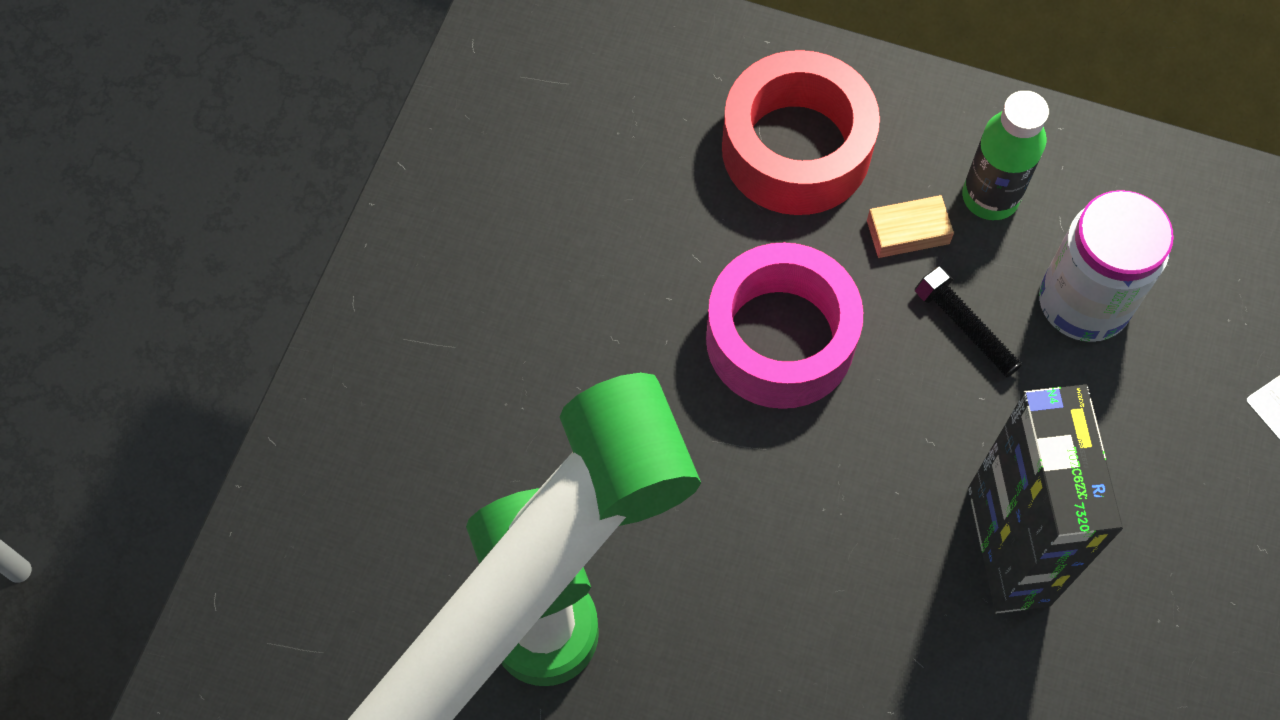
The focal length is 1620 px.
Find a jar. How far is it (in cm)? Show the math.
Pixel: (1106, 265)
Edge pixels: (1064, 238), (1147, 293)
Apparent span = √((1147 - 1064)² + (293 - 238)²) = 100 px
True span ≈ 6.7 cm
Distance from the camera = focal length × true span / apparent span = 1620 × 6.7 / 100 = 108.5 cm
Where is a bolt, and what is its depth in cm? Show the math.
Pixel: (966, 319)
Edge pixels: (924, 276), (1017, 368)
Apparent span = √((1017 - 924)² + (368 - 276)²) = 131 px
True span ≈ 9.3 cm
Distance from the camera = focal length × true span / apparent span = 1620 × 9.3 / 131 = 115.0 cm
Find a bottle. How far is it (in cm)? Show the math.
Pixel: (1006, 157)
Edge pixels: (979, 143), (1035, 167)
Apparent span = √((1035 - 979)² + (167 - 143)²) = 61 px
True span ≈ 4.3 cm
Distance from the camera = focal length × true span / apparent span = 1620 × 4.3 / 61 = 114.2 cm
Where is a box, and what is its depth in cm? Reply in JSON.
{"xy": [1043, 499], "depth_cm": 95.4}
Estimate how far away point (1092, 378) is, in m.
1.167
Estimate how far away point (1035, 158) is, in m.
1.141
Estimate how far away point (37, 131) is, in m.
2.097
